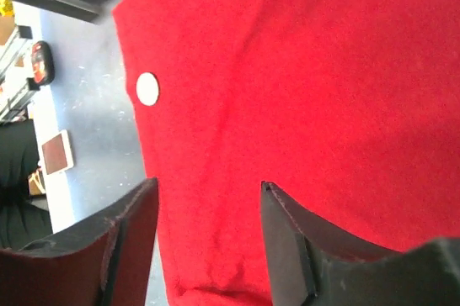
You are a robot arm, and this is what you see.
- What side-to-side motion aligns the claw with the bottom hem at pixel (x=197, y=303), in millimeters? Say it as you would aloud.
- Left: eighteen millimetres
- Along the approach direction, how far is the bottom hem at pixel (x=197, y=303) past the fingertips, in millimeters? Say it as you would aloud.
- Twenty-five millimetres
